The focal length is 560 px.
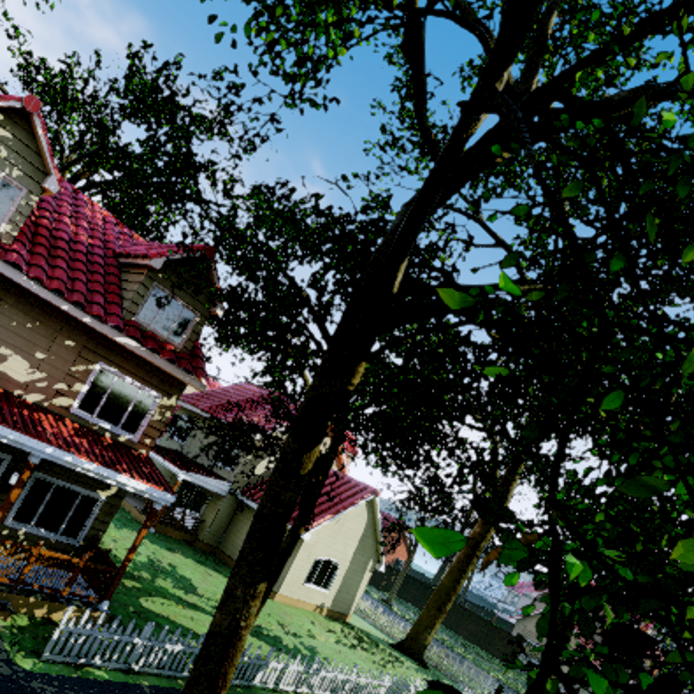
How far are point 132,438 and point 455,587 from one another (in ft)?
67.9

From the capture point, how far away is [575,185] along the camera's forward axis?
4327 mm

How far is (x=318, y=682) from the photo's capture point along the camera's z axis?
607 inches

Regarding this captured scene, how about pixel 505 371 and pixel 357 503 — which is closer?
pixel 505 371

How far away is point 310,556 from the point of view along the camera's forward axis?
25192 mm

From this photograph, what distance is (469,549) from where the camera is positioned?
28990 millimetres

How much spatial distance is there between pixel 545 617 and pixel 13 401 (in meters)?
11.9

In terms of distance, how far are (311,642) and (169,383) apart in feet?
40.2

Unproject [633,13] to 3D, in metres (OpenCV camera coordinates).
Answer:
(3.53, -4.12, 7.83)

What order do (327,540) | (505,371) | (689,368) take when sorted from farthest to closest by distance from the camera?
(327,540), (689,368), (505,371)

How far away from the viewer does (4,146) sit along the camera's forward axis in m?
11.4

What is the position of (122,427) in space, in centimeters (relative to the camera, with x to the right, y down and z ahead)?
(-585, 213, 1398)

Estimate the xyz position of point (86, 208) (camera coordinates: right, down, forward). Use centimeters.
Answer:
(-740, -386, 1578)

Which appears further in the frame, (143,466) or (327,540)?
(327,540)

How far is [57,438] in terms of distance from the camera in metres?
11.3

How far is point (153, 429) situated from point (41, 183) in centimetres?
644

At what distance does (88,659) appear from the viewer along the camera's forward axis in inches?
405

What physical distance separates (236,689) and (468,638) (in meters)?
39.8

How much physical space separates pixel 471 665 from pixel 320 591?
1751 cm

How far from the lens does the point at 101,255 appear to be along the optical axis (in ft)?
47.6

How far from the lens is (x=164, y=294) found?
14337mm

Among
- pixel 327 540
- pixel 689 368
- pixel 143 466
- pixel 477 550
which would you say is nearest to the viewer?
pixel 689 368

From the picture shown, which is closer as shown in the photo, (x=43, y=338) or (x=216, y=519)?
(x=43, y=338)
